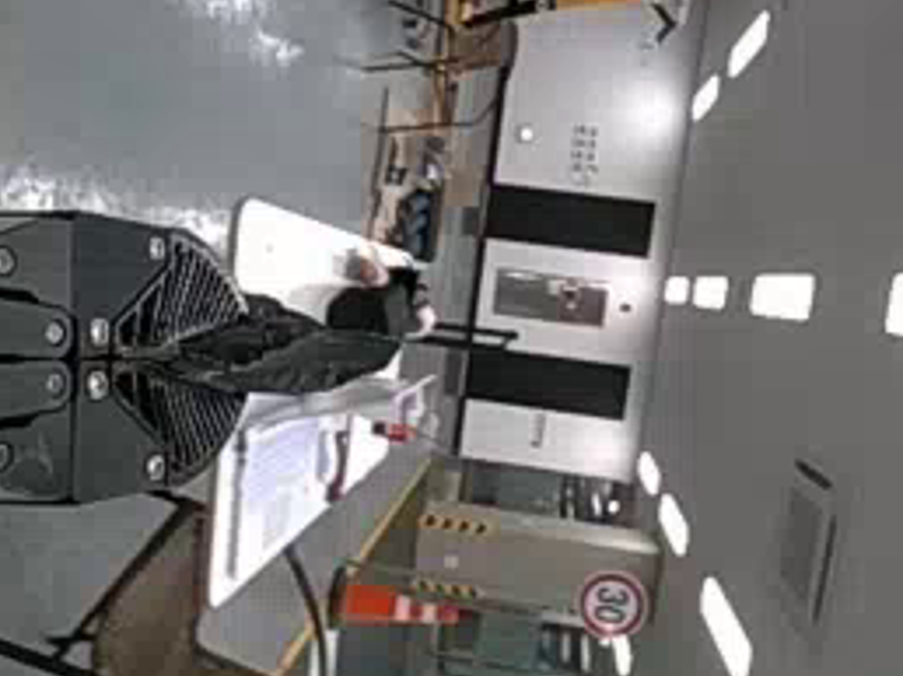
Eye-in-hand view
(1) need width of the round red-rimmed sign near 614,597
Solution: 44.6 centimeters.
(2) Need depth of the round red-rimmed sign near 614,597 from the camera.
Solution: 510.8 centimeters.
